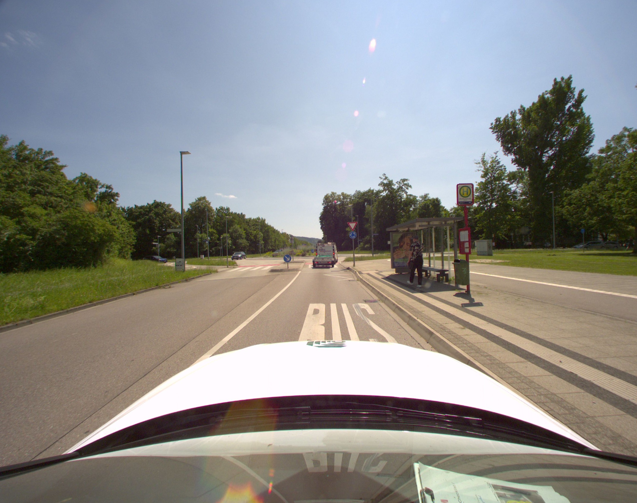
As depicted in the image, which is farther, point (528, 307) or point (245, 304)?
point (245, 304)

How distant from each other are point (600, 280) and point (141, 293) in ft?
56.1

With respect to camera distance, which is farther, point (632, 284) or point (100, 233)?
point (100, 233)

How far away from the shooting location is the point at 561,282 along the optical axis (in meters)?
7.44

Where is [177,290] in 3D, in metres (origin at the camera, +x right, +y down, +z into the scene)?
(-6.58, 1.82, 10.78)

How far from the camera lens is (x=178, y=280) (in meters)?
14.0

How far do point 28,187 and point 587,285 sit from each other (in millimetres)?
31819

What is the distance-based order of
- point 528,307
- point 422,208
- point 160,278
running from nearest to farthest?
point 528,307 → point 160,278 → point 422,208

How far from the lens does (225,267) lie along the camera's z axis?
25.6 metres

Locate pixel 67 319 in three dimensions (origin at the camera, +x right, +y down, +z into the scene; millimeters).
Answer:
(-6742, 1814, 6299)

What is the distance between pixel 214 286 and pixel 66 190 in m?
21.6

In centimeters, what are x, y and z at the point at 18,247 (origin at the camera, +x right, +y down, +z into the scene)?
(-1896, -14, 1483)

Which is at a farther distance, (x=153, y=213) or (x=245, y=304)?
(x=153, y=213)

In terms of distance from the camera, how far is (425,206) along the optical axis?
185 feet

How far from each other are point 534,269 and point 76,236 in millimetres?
28682

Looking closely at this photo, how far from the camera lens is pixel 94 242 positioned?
717 inches

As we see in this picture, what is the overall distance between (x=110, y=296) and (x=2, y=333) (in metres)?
3.70

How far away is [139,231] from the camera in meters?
63.4

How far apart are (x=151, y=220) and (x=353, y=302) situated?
7637 cm

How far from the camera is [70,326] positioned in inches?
221

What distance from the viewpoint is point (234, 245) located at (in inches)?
2990

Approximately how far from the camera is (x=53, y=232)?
16.7 m

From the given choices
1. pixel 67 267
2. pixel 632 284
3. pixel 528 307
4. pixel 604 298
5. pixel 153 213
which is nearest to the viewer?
pixel 528 307
